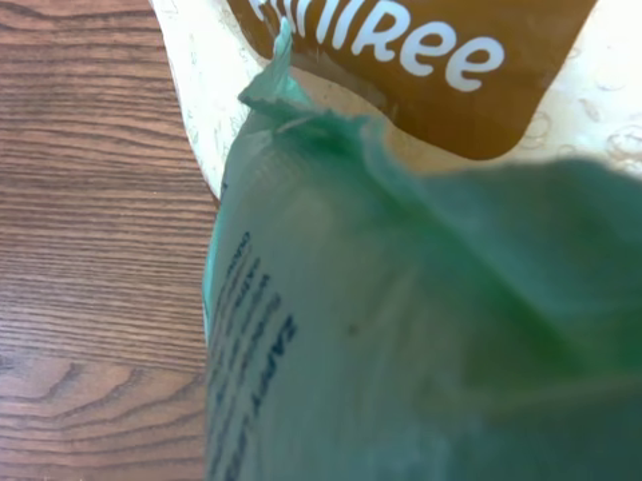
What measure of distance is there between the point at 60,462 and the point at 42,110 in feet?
0.569

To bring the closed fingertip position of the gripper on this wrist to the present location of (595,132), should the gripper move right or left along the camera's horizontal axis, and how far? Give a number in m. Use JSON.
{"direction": "right", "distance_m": 0.090}

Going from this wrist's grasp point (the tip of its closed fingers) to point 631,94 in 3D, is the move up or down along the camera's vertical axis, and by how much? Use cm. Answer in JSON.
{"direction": "up", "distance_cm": 8.3}

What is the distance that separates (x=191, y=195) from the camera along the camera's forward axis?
0.181 metres

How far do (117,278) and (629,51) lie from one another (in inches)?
8.47

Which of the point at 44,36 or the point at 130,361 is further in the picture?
the point at 130,361

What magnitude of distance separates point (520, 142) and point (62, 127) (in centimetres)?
18.0

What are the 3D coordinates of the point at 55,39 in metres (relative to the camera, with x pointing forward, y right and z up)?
(0.176, -0.103, 0.079)

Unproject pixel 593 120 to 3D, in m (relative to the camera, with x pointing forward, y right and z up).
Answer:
(0.143, 0.094, 0.041)

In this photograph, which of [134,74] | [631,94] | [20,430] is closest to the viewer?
[631,94]

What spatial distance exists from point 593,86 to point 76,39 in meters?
0.191

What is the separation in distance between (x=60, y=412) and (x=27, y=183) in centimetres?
11.2

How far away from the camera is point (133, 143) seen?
18.0cm

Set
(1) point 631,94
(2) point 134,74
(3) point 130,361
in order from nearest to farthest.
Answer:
(1) point 631,94, (2) point 134,74, (3) point 130,361

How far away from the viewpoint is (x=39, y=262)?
20.1cm

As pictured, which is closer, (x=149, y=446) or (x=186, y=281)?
(x=186, y=281)

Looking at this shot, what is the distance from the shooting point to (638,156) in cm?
14.2

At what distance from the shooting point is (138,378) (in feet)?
0.679

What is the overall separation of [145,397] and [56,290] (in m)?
0.063

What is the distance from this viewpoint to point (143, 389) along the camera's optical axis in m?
0.208

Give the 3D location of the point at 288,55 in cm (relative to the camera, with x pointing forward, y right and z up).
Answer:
(14.9, -1.1, 6.3)

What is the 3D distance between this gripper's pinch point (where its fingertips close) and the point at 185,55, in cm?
13.7

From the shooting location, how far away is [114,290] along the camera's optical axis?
0.198 meters

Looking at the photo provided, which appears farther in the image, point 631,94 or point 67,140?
point 67,140

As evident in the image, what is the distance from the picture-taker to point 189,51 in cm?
16.3

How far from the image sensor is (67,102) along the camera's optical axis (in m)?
0.181

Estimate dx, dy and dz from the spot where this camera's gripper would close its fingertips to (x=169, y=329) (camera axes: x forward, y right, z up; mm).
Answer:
(103, -73, -6)
